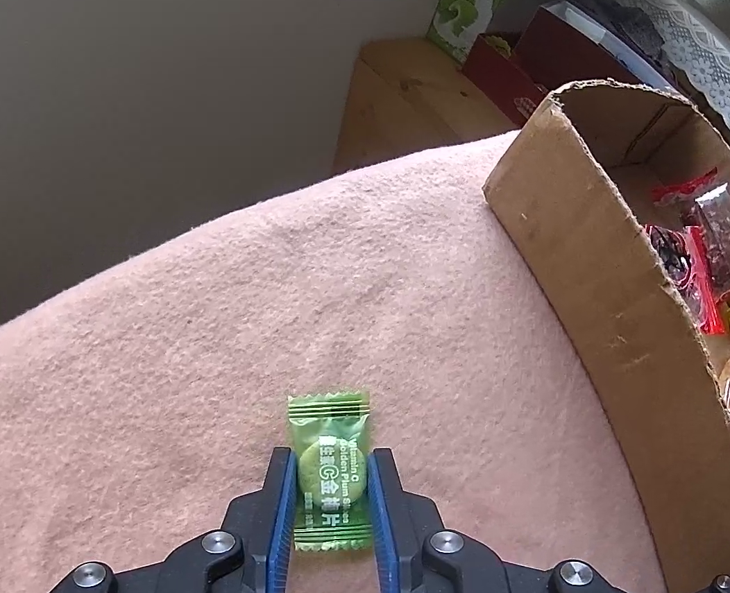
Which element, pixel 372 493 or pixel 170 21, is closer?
pixel 372 493

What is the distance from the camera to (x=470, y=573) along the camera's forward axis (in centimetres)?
6.5

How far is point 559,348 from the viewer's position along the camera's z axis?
0.158m

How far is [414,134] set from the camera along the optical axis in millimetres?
651

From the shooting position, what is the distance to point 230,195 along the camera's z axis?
0.812 metres

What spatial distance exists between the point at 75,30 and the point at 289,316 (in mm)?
479

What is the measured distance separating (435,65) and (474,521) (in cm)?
71.7

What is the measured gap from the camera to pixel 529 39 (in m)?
0.537

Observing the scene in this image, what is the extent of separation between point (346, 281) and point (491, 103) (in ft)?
2.050

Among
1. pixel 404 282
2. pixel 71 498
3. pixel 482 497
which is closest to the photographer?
pixel 71 498

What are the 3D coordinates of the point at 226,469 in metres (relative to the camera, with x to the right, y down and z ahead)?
(-0.040, 0.050, 0.113)

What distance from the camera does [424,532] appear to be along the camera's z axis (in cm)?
8.0

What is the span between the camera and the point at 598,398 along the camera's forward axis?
15.3 cm

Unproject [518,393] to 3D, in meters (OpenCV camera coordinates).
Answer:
(0.056, 0.034, 0.145)

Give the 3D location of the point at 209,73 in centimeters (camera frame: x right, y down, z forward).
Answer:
(-21.5, -33.1, 52.9)

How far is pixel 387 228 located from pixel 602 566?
6.27 inches

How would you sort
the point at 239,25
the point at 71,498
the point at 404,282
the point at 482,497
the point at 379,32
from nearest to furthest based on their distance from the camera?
the point at 71,498 → the point at 482,497 → the point at 404,282 → the point at 239,25 → the point at 379,32

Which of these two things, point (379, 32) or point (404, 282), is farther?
point (379, 32)

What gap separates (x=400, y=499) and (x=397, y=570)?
0.023 metres

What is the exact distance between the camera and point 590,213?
4.89 inches

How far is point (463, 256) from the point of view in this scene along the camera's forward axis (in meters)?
0.165

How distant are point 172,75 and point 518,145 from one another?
20.95 inches

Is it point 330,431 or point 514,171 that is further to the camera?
point 514,171
